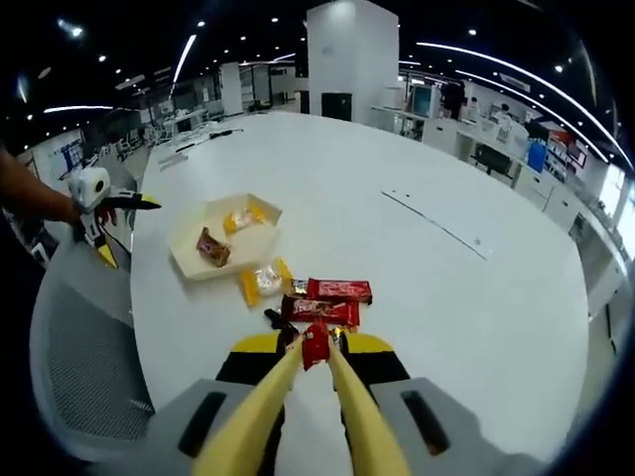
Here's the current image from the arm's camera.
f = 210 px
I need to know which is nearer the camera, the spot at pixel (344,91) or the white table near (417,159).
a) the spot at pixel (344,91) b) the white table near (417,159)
b

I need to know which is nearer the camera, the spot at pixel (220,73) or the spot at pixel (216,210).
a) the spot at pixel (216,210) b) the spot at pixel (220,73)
a

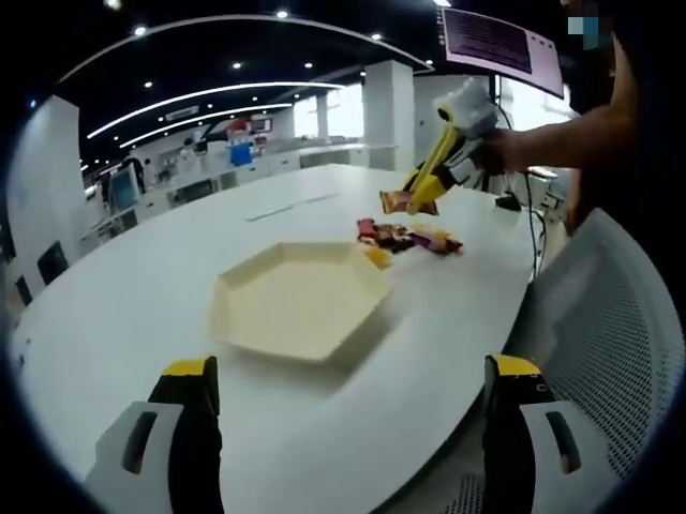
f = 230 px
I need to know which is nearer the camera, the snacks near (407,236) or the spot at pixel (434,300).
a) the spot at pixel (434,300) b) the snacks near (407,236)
a

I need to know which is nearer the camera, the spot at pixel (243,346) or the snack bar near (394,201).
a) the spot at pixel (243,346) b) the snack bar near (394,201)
a

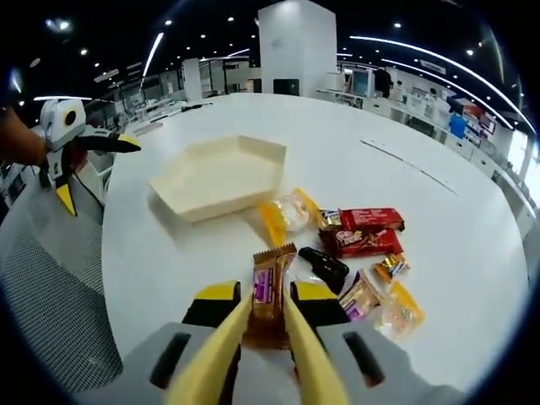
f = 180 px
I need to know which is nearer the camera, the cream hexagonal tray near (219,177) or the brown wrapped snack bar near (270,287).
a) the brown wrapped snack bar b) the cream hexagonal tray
a

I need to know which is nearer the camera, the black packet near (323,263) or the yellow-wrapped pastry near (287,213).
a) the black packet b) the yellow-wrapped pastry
a

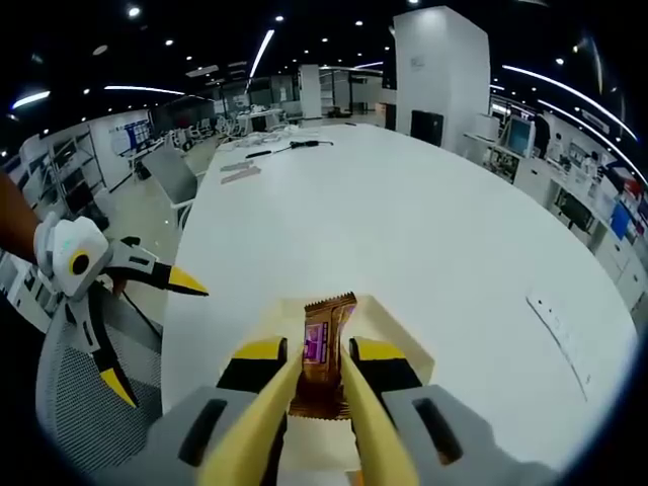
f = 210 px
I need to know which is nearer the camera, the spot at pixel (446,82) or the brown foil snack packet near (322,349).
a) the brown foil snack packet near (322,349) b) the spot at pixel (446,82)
a

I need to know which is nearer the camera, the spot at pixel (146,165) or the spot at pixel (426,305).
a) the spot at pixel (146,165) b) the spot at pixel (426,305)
b

